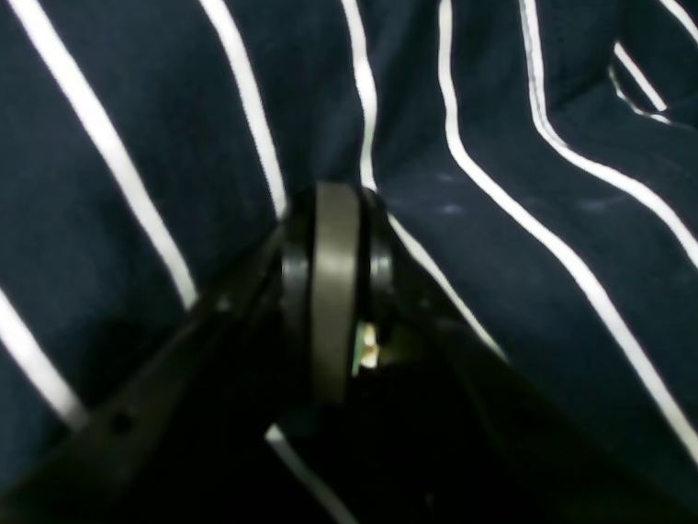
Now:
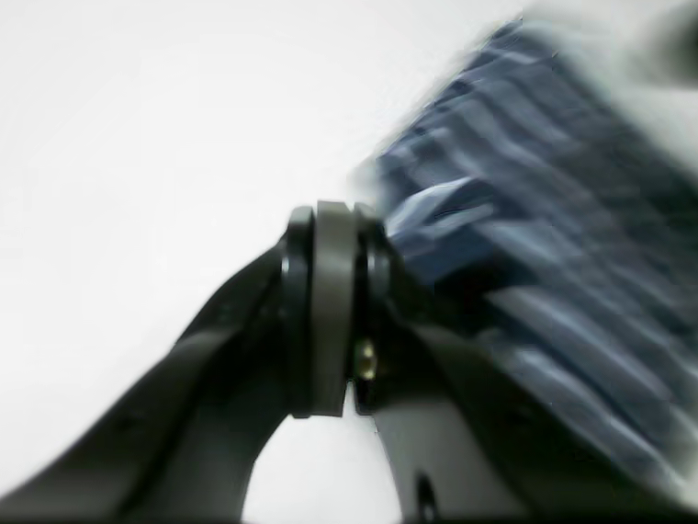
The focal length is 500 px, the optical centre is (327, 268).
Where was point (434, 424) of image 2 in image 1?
on the gripper
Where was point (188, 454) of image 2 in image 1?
on the gripper
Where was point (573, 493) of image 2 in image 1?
on the gripper
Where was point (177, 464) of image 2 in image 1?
on the gripper
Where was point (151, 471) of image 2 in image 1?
on the gripper
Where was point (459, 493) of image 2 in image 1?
on the gripper
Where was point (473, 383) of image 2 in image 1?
on the gripper
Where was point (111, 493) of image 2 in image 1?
on the gripper
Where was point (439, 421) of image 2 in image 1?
on the gripper
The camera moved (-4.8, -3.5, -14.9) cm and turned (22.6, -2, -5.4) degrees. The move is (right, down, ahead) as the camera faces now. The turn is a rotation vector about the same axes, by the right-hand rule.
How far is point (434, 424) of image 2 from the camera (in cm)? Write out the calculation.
Same point in image 1: it moves with the camera, so can't triangulate
Depth by eye ≈ 7.3 cm
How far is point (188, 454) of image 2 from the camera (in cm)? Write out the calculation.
Same point in image 1: it moves with the camera, so can't triangulate
Depth by eye ≈ 6.3 cm
